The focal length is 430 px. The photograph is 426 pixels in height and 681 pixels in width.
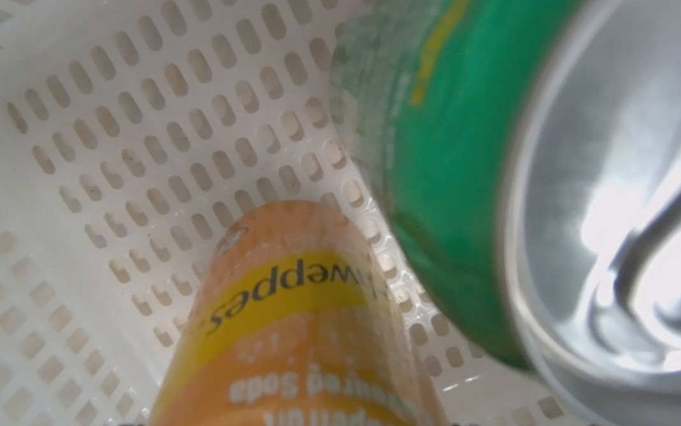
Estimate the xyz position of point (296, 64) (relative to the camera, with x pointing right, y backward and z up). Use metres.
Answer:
(-0.015, -0.140, 0.046)

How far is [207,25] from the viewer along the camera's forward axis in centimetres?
13.2

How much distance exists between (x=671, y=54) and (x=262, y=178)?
0.407ft

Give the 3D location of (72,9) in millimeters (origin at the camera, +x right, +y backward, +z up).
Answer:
(-82, -118, 58)

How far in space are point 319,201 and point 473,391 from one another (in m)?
0.103

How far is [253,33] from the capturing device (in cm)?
13.5

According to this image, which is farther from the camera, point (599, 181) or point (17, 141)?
point (17, 141)

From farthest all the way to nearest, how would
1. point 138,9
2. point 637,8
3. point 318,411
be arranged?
point 138,9
point 318,411
point 637,8

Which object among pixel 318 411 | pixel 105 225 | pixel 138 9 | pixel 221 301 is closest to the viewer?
pixel 318 411

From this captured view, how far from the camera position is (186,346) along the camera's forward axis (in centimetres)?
9.1

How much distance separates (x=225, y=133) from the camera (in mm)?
145

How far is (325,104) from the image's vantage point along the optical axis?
0.478 ft

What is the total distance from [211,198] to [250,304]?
7.1cm

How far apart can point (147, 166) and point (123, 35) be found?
4.2 cm

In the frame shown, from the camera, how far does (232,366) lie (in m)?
0.076

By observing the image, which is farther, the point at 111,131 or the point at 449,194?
the point at 111,131

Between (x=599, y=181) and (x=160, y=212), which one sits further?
(x=160, y=212)

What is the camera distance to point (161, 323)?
0.550 ft

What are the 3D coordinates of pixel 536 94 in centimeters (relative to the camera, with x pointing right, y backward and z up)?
(1.8, -4.2, 1.0)

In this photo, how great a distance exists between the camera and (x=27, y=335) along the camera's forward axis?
5.22 inches

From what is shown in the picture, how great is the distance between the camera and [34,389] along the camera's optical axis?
13.1 cm

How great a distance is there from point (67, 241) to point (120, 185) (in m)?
0.031
